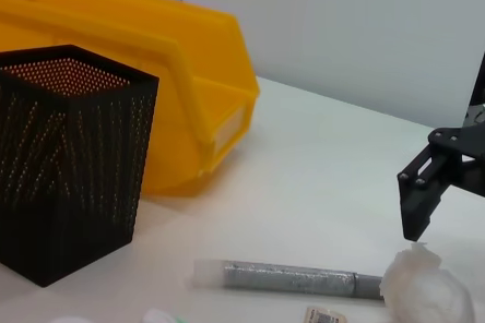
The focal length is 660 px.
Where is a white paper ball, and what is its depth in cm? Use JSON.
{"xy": [429, 298], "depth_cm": 35.9}
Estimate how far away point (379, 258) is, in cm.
47.1
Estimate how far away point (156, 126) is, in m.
0.464
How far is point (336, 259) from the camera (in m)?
0.457
